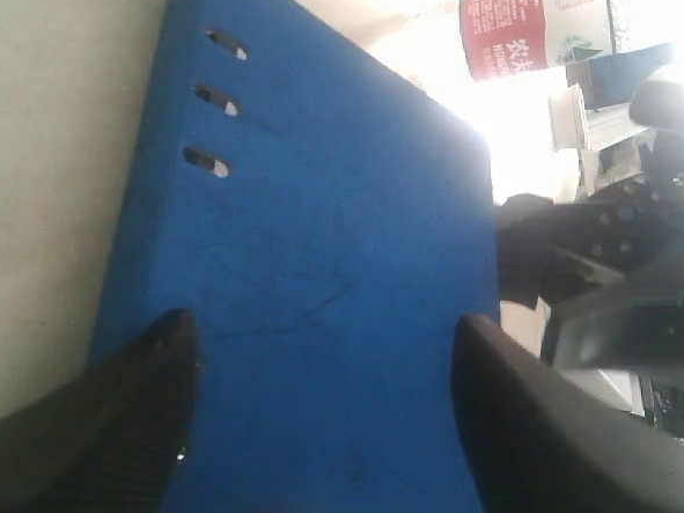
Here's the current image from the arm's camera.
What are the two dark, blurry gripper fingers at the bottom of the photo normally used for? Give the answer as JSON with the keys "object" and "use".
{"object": "gripper fingers", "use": "grasping and holding things"}

Find the depth of the cover @ (322, 206). Reply in plain English.
From the viewpoint of this photo, the cover @ (322, 206) is 172 mm away.

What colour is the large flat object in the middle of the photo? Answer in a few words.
Dark blue.

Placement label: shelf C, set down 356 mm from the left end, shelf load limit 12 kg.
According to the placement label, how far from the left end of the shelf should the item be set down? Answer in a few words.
356 mm

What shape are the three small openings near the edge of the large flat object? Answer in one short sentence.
They are short, narrow slots with rounded ends.

Does point (679, 22) or point (130, 68) sit farther from the camera? Reply in plain English.
From the camera's viewpoint, the farther of point (679, 22) and point (130, 68) is point (679, 22).

